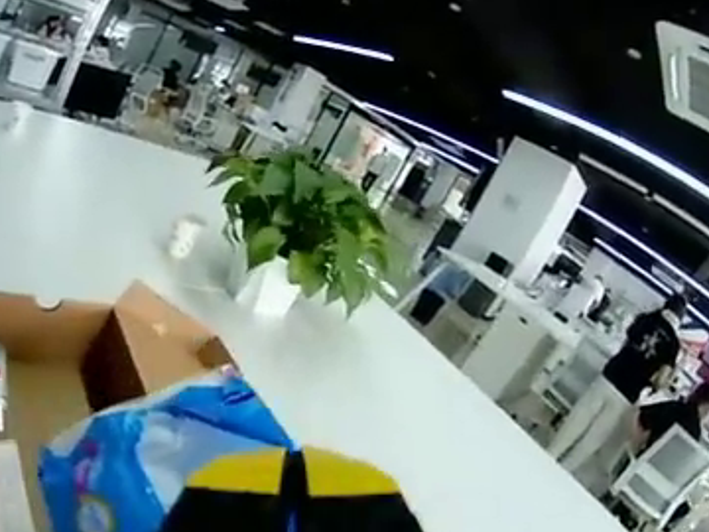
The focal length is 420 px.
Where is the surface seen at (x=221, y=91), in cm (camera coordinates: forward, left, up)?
(565.7, 195.1, 265.4)

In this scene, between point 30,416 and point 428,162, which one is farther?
point 428,162

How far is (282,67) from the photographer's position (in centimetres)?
593.4

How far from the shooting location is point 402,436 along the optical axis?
64.5 centimetres

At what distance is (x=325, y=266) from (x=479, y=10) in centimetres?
333.5

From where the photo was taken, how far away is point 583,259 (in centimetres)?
639.1

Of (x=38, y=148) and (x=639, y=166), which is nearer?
(x=38, y=148)

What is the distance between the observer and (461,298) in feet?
15.59

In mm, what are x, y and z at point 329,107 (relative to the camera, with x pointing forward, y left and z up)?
(5977, 326, 2401)

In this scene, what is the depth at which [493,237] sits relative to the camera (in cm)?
570.6

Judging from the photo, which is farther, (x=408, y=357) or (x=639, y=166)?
(x=639, y=166)

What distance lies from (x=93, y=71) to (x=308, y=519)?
2871mm

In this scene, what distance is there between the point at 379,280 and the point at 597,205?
22.394 ft

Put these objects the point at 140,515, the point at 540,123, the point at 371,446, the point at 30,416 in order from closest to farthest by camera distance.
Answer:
the point at 140,515
the point at 30,416
the point at 371,446
the point at 540,123

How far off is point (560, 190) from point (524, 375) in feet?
10.53

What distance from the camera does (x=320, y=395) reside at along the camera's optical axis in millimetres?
634

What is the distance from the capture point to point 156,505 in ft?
0.33

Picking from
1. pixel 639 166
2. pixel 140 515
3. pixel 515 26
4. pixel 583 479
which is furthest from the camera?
pixel 639 166

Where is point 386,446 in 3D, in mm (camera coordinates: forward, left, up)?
(600, -57, -277)

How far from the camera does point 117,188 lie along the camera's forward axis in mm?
918

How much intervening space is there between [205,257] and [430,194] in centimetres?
584.1

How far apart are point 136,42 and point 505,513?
6.85m

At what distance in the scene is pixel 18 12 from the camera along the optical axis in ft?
10.67
